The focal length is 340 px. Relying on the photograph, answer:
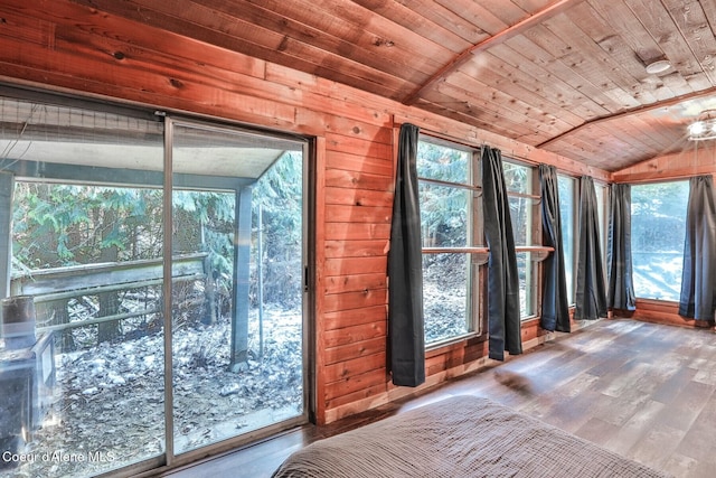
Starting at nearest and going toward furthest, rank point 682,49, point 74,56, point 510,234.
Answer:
point 74,56, point 682,49, point 510,234

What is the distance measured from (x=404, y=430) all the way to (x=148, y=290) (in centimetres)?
146

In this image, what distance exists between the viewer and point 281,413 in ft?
7.47

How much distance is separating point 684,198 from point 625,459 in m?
5.60

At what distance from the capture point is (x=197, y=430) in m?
1.98

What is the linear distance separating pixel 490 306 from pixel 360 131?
2024 mm

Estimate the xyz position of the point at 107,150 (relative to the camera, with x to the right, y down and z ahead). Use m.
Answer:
(-1.26, -0.44, 1.73)

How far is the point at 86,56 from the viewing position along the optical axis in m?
1.56

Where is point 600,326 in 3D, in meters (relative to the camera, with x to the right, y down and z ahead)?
(3.49, 1.26, 4.96)

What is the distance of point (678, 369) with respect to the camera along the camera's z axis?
3291 mm

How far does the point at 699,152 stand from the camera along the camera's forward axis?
4727 millimetres

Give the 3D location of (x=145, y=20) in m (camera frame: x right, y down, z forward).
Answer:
(-1.03, -1.06, 1.67)

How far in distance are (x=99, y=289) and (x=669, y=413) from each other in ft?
12.3

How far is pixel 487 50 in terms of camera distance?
2.23 metres

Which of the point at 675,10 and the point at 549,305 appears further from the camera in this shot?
the point at 549,305

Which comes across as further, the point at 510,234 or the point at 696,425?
the point at 510,234

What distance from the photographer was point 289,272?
90.7 inches

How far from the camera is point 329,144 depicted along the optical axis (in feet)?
7.65

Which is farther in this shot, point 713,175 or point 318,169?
point 713,175

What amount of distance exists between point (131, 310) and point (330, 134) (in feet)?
5.13

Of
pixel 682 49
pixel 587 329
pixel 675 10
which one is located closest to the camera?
pixel 675 10

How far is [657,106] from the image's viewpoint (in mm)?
3203

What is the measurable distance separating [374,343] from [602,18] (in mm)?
2512
